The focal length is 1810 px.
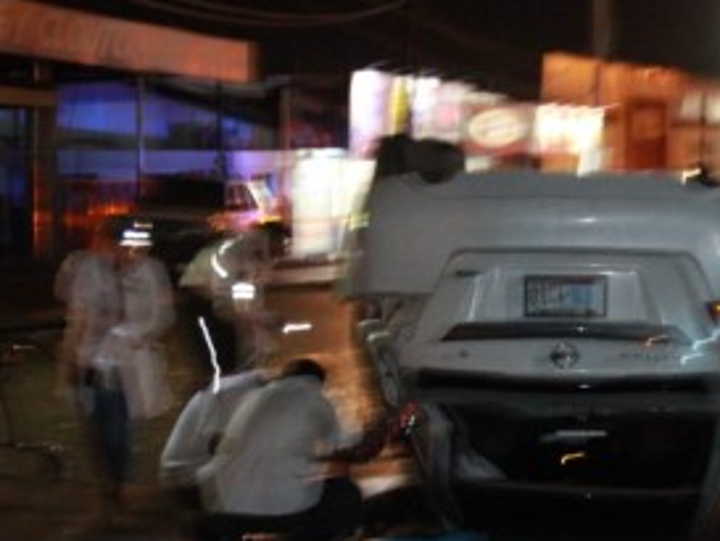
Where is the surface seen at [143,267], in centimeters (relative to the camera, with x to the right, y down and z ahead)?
(-118, -1, 982)

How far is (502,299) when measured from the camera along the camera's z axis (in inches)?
345

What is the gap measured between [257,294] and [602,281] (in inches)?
153

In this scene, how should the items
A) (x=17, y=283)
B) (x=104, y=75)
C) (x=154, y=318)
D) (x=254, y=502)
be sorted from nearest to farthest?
(x=254, y=502)
(x=154, y=318)
(x=17, y=283)
(x=104, y=75)

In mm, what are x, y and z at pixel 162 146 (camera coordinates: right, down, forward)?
(-4418, -2764, 40447)

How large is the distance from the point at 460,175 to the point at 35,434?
518cm

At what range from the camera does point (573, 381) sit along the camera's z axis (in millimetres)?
8618

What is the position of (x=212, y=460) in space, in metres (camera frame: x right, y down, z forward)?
(-0.69, 0.89, 8.40)

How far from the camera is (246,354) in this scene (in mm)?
12139

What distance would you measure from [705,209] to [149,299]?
2990 mm

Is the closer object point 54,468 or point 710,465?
point 710,465

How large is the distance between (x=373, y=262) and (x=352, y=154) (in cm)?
2775

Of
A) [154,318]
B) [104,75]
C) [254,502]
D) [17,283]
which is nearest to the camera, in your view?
[254,502]

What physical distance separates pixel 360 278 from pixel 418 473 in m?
1.06

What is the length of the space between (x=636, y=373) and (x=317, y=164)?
26.6m

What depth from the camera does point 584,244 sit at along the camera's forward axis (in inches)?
346

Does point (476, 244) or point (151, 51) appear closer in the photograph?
point (476, 244)

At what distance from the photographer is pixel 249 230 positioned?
41.5 feet

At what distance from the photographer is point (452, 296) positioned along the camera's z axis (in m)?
8.79

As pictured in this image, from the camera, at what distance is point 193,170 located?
40.1 metres

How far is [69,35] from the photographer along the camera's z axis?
30.9m

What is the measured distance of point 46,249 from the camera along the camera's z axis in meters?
34.7
